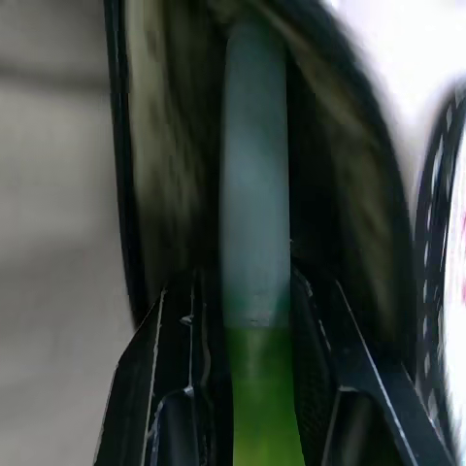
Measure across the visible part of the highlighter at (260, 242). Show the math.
Physical size ≈ 1.5 cm
Endpoints: (219, 244), (289, 241)
Size in the image = √((289 - 219)² + (244 - 241)²) = 70 px
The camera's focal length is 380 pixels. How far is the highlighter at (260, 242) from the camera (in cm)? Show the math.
Distance = focal length × physical size / size in the image = 380 × 1.5 / 70 = 8.1 cm
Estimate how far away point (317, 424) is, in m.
0.063
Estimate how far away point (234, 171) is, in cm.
8.3
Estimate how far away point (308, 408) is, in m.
0.068
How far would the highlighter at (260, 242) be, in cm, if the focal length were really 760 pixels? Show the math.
Distance = focal length × physical size / size in the image = 760 × 1.5 / 70 = 16.3 cm
